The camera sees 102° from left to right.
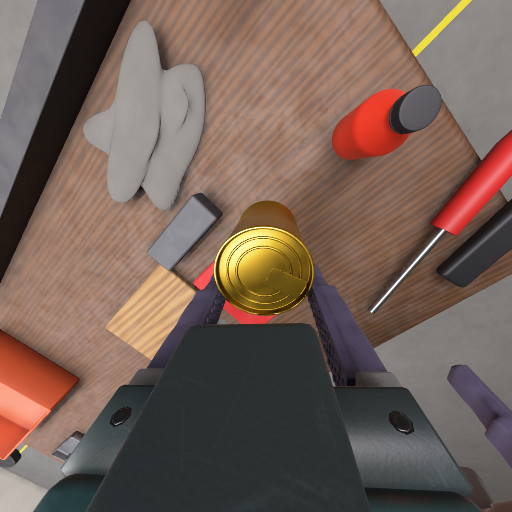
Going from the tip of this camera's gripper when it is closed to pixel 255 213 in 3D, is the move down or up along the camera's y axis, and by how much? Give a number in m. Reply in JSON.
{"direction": "up", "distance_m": 0.047}

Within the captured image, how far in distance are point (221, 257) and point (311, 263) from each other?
0.054 metres

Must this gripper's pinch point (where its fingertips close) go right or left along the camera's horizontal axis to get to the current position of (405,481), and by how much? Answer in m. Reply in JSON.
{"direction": "right", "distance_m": 0.019}

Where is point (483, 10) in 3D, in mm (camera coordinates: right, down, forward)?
(954, -1030, 866)

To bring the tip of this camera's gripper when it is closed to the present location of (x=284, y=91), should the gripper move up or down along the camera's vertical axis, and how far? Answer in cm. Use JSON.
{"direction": "up", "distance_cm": 27.7}

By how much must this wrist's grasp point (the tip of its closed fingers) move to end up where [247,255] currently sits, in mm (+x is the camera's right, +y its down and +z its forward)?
(-13, -15, -42)

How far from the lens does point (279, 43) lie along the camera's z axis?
1.008 ft

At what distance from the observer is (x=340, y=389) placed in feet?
0.180

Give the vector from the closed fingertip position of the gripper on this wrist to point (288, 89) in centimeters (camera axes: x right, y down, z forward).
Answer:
(4.3, -27.9, 16.0)

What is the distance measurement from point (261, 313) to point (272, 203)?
10.5 cm

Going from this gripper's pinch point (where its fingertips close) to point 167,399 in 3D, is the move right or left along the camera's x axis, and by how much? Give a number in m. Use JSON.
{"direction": "left", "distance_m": 0.022}

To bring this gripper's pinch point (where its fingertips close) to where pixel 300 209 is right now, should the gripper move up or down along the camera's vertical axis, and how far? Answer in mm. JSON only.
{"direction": "up", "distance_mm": 105}

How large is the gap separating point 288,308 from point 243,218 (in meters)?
0.075

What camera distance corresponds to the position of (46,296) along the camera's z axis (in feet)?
1.808

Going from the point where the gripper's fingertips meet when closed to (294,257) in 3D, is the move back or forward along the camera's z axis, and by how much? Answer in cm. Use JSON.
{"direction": "back", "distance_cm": 4.4}

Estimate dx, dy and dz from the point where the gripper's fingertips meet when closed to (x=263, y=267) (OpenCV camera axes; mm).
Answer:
(-4, -8, -40)

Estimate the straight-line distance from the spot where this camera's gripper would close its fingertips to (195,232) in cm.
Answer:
25.4

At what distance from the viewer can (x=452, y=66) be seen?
94.2cm

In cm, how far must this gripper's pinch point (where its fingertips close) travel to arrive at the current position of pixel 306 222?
26.7

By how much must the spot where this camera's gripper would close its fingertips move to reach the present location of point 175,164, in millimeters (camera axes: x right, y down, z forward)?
(-154, -181, 206)
